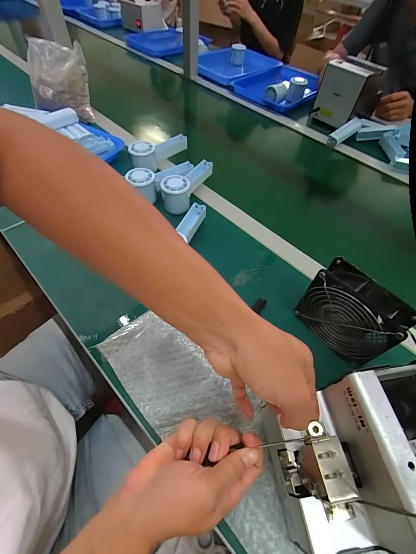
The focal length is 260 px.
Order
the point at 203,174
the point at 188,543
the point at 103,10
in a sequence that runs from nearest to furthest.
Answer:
the point at 203,174 → the point at 188,543 → the point at 103,10

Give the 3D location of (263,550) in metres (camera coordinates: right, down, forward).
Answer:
(0.055, 0.271, 0.259)

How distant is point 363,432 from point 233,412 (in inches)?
5.86

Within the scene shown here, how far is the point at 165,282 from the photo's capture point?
196 millimetres

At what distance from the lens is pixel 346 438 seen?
253 millimetres

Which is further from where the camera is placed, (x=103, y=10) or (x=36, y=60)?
(x=103, y=10)

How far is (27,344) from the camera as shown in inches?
20.13

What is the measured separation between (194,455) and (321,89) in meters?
0.954

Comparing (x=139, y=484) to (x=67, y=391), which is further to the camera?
(x=67, y=391)

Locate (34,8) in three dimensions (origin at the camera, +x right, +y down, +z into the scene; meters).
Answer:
(-1.094, -1.692, 1.701)

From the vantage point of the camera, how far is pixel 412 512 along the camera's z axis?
0.173m

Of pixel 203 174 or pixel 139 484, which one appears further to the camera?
pixel 203 174

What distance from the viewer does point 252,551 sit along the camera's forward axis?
0.851 ft

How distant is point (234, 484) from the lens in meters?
0.236

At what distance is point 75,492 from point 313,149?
0.993m

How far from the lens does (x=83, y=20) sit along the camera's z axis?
1.389m

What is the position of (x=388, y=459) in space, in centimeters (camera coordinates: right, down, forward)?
(13.5, 13.6, 19.4)

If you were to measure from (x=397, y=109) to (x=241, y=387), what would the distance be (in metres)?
1.043

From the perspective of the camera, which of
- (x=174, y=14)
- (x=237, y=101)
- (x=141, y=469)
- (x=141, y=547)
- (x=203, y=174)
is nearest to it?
(x=141, y=547)

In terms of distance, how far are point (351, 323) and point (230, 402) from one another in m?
0.186

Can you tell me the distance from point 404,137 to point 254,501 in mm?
929

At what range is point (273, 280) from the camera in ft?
1.511

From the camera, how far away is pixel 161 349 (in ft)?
1.242
